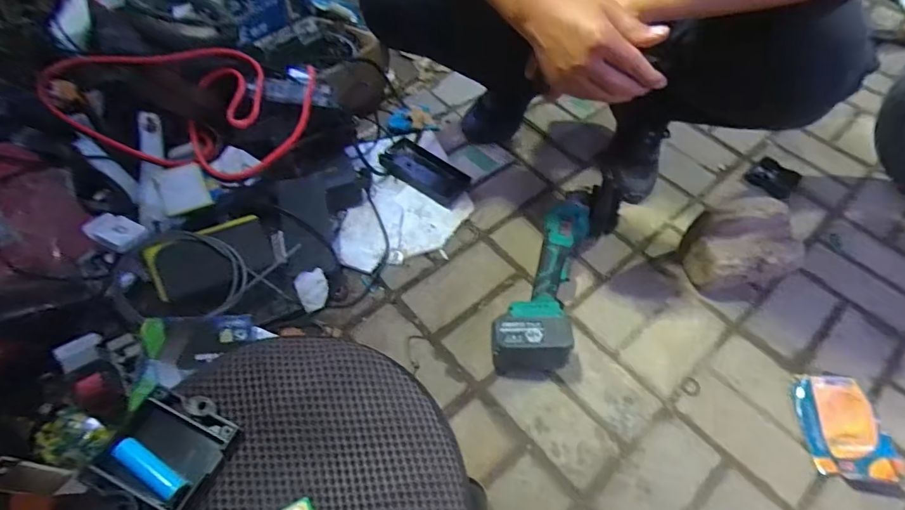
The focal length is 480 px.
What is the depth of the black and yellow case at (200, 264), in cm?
70.9
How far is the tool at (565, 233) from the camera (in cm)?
78.0
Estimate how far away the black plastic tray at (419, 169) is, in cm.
93.2
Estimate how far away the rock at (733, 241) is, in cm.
81.0
